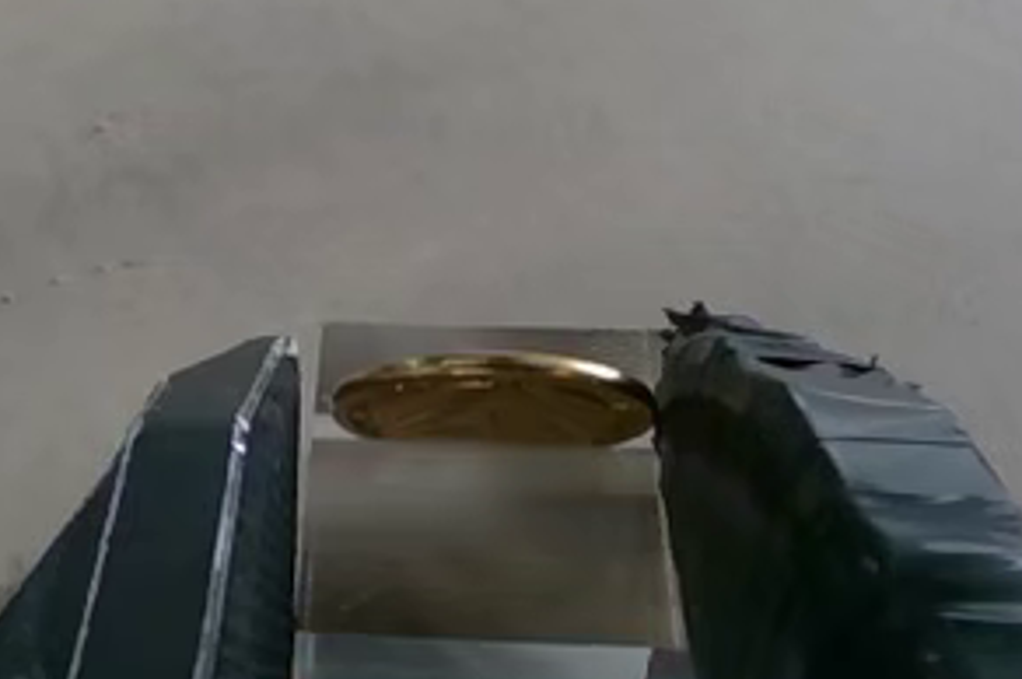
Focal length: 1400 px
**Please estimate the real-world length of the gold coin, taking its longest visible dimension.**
Estimated 2.3cm.

